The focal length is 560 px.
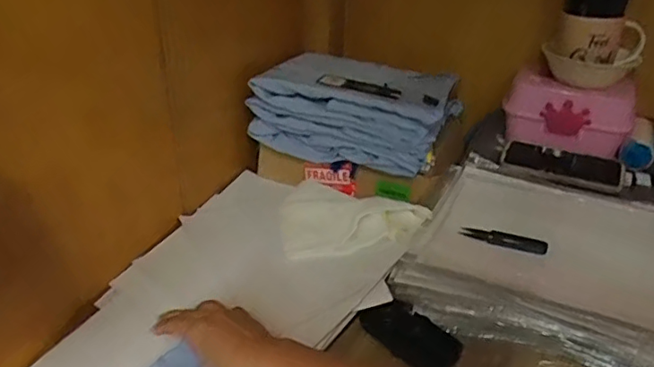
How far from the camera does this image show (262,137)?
2.720 feet

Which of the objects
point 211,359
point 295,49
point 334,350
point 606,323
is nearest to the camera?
point 211,359

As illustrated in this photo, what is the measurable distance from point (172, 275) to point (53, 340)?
0.15 meters

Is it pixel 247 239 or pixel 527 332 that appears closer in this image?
pixel 527 332

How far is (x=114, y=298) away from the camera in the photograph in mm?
628

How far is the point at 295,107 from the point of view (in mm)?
782

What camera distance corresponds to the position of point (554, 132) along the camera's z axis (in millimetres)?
825

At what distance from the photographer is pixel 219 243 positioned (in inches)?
28.14

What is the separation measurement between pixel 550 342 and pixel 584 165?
355mm

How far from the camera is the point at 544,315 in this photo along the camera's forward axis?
0.56 metres

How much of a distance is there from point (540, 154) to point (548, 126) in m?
0.06

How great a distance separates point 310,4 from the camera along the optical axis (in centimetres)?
92.3

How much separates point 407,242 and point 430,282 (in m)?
0.08

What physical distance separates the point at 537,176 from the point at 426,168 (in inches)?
5.94

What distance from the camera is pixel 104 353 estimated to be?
1.857ft

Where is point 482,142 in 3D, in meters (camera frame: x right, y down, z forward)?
(0.248, -0.065, 0.896)

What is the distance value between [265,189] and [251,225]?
9.2 cm

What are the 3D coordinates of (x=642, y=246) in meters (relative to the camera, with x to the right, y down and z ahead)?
(0.373, 0.075, 0.663)

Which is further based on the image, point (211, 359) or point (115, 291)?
point (115, 291)

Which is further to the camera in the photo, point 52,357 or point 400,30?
point 400,30

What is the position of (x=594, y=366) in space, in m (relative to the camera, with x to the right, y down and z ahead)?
(0.266, 0.182, 0.557)

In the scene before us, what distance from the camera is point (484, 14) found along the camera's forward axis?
1009 mm

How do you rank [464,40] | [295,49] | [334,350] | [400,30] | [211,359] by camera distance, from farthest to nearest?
[400,30], [464,40], [295,49], [334,350], [211,359]
